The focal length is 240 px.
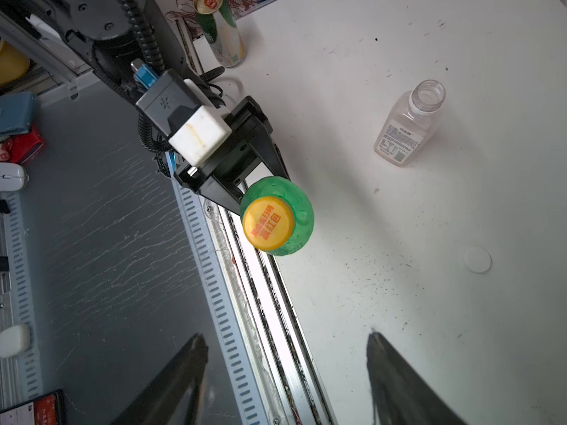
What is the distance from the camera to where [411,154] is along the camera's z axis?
0.382 meters

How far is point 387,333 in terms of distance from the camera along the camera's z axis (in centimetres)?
38.8

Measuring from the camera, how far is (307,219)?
0.213 m

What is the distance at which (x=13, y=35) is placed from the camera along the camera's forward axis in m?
0.463

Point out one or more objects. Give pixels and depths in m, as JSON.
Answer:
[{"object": "white cap", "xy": [477, 259], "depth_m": 0.385}]

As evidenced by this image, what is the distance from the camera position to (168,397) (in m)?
0.067

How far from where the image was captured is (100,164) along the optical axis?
0.512m

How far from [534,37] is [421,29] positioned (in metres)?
0.207

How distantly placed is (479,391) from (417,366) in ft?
0.297

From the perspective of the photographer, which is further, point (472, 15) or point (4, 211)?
point (4, 211)

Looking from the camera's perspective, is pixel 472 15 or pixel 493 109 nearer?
pixel 493 109

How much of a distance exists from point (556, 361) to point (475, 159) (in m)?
0.311

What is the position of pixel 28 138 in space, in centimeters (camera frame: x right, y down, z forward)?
(-56.2, -15.2, 53.1)

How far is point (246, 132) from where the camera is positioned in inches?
8.84

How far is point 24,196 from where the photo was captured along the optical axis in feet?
1.717

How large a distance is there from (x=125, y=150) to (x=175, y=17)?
0.319 m

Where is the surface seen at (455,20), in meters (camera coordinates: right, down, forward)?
(0.351, -0.366, 0.476)

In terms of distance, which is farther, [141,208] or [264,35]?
[264,35]
